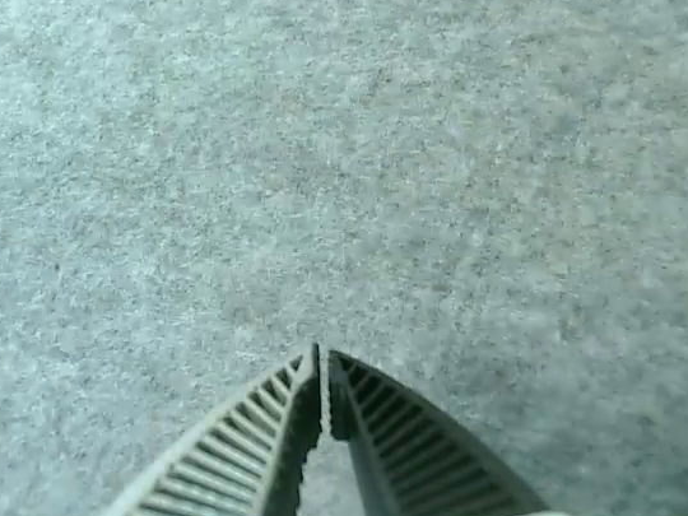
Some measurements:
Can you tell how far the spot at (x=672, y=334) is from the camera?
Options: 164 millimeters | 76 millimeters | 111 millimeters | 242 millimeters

164 millimeters

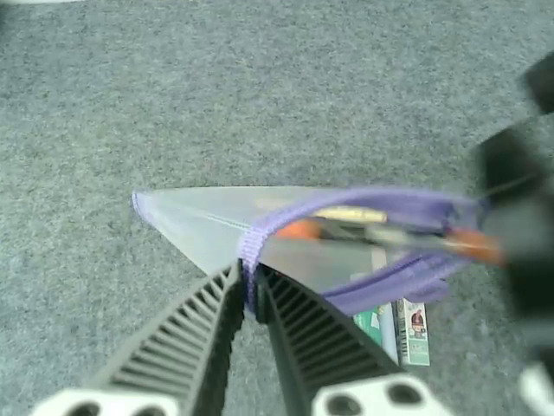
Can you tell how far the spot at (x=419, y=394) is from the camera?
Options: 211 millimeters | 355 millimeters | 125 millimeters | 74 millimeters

74 millimeters

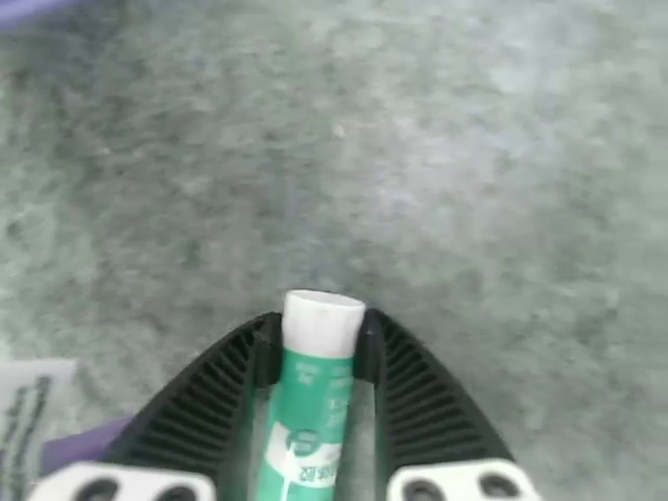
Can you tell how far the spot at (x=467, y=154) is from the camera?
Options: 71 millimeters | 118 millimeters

118 millimeters

